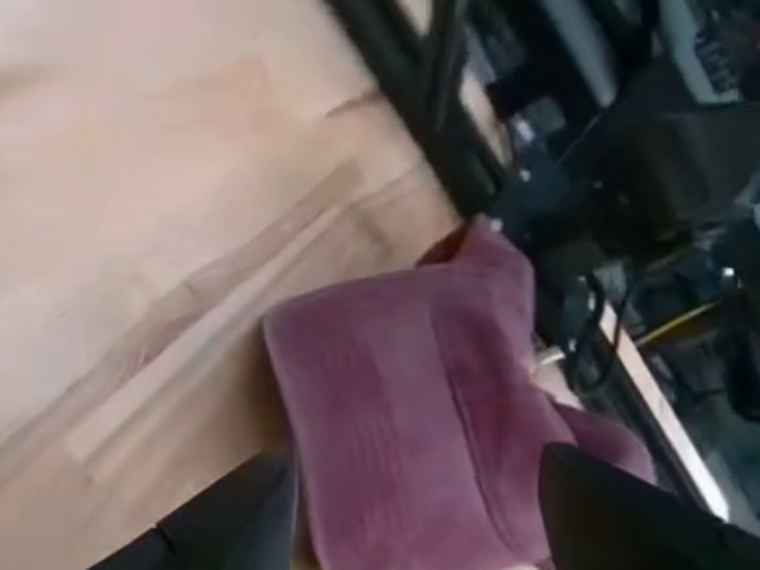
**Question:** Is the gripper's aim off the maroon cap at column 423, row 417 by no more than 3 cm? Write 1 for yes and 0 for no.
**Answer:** 0

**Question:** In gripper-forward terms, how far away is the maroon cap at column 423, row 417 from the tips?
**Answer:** About 5.5 in.

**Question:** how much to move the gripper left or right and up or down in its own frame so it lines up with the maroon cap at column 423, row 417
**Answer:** 0.5 in to the right; 2.3 in down.

